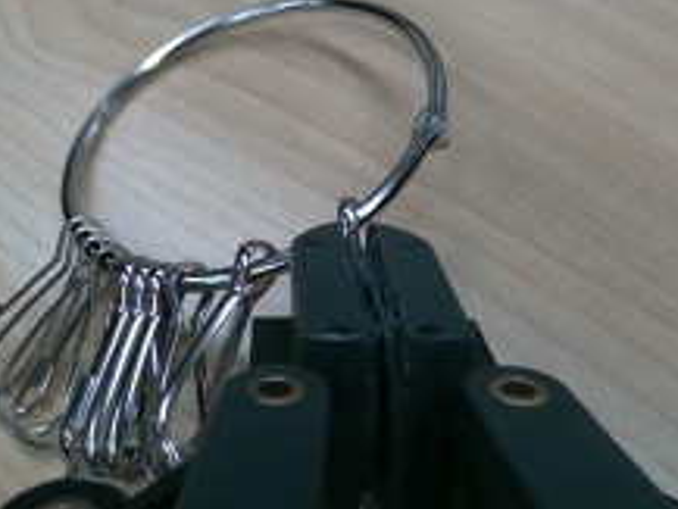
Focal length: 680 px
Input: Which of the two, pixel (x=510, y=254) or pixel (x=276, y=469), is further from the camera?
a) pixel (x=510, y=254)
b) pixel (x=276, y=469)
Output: a) pixel (x=510, y=254)
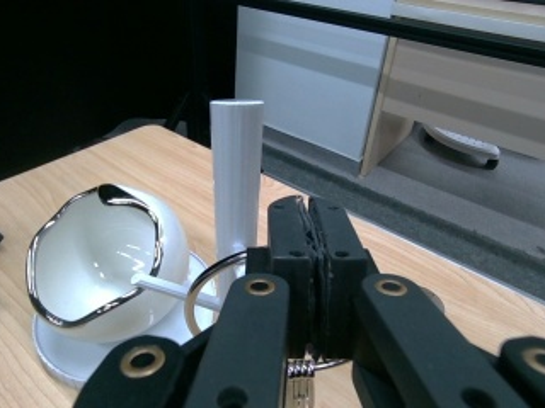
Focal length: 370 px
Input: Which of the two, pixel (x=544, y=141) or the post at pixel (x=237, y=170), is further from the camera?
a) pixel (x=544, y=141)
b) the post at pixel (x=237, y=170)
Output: a) pixel (x=544, y=141)
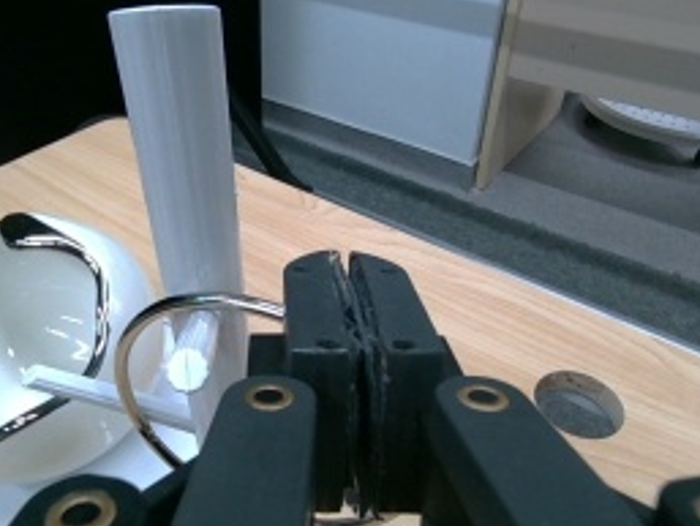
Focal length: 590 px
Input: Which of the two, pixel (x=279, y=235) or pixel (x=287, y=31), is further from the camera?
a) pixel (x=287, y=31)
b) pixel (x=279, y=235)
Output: a) pixel (x=287, y=31)
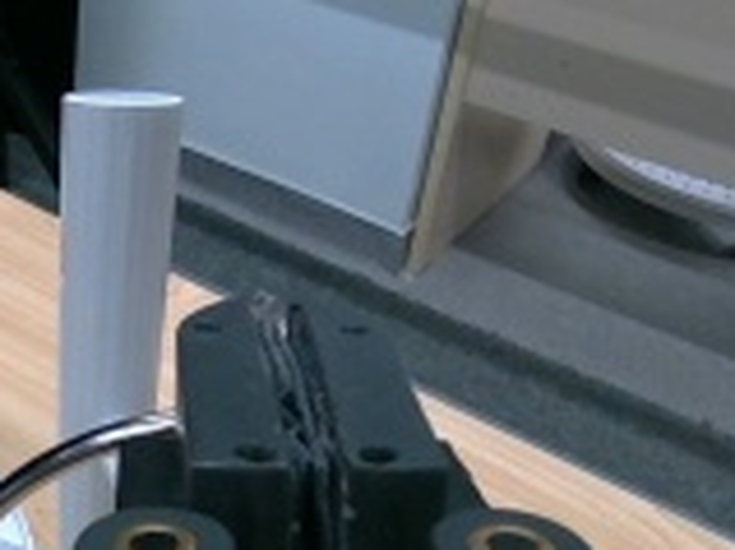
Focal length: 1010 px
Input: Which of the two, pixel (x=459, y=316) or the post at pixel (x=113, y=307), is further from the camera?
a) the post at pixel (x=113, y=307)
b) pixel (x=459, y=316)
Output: b) pixel (x=459, y=316)
